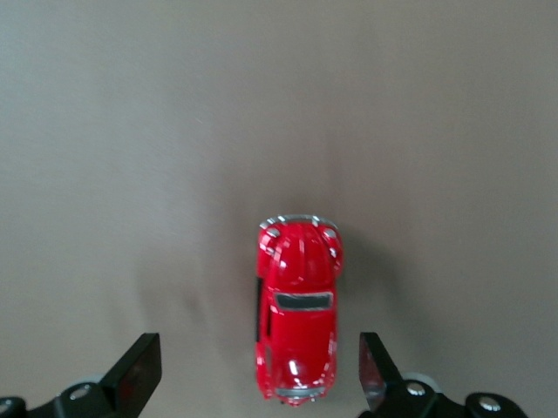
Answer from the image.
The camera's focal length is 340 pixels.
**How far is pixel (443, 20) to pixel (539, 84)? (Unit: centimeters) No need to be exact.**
7 centimeters

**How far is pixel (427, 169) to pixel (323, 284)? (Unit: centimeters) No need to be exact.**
10 centimeters

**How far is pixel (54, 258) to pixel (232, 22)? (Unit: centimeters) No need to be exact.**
16 centimeters

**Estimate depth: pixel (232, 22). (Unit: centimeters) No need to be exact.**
18 centimeters

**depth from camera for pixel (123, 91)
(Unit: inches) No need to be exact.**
7 inches

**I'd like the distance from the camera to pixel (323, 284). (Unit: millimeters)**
160 millimeters

